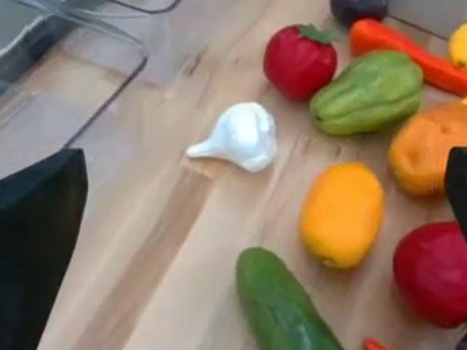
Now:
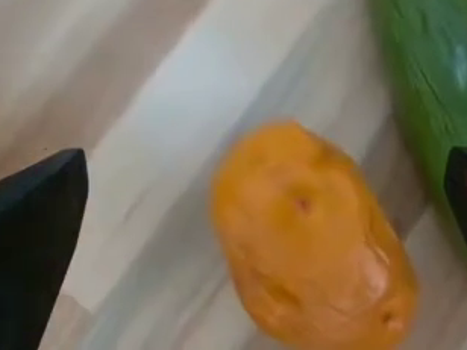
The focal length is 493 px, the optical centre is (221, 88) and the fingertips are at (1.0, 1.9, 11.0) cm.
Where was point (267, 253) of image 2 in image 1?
out of view
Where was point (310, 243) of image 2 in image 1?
out of view
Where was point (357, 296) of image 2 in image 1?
out of view
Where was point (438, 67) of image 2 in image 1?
[290, 345]
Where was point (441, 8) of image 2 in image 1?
[282, 302]
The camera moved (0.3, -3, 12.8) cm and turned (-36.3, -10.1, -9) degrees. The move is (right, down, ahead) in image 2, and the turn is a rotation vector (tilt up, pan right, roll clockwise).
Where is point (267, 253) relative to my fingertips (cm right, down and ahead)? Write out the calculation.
Match in image 1: out of view, so can't triangulate
Depth by eye: about 16.2 cm
Right of the camera = (x - centre x) * depth / focal length = (267 - 221) * 16.2 / 493 = 1.5 cm
Down from the camera = (y - centre y) * depth / focal length = (253 - 88) * 16.2 / 493 = 5.4 cm
Offset = (right, down, depth) - fingertips = (1.5, 5.4, 16.2) - (1.0, 1.9, 11.0) = (0.5, 3.5, 5.2) cm
Between the fingers? no
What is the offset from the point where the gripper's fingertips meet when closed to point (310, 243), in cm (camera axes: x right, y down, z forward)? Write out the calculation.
Match in image 1: out of view, so can't triangulate
Depth by eye: about 15.9 cm
Right of the camera = (x - centre x) * depth / focal length = (310 - 221) * 15.9 / 493 = 2.9 cm
Down from the camera = (y - centre y) * depth / focal length = (243 - 88) * 15.9 / 493 = 5.0 cm
Offset = (right, down, depth) - fingertips = (2.9, 5.0, 15.9) - (1.0, 1.9, 11.0) = (1.9, 3.1, 4.9) cm
Between the fingers? no
